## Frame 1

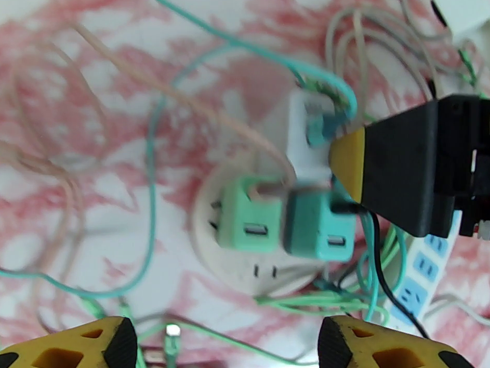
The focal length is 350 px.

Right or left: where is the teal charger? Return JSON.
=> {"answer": "right"}
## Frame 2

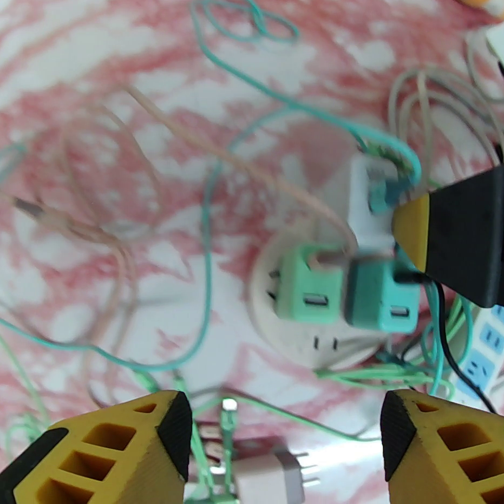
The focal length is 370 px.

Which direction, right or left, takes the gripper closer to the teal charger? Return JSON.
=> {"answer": "right"}
